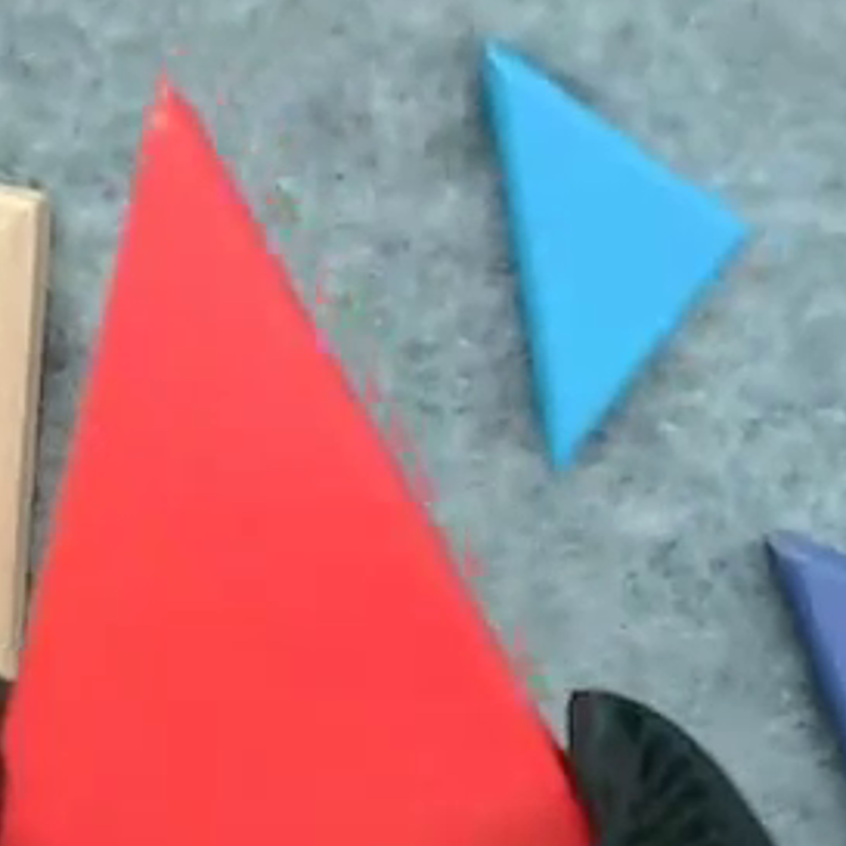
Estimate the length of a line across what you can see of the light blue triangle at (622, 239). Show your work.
Physical size ≈ 2.3 cm
Opposite edges: (519, 256), (740, 220)
Apparent size = √((740 - 519)² + (256 - 220)²) = 224 px
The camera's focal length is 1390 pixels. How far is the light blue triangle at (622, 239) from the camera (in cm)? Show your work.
Depth = focal length × physical size / apparent size = 1390 × 2.3 / 224 = 14.3 cm
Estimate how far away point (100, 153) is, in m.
0.16
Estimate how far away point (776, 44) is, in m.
0.15
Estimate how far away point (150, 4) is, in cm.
15.3
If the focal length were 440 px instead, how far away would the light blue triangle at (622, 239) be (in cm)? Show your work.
Depth = focal length × physical size / apparent size = 440 × 2.3 / 224 = 4.5 cm
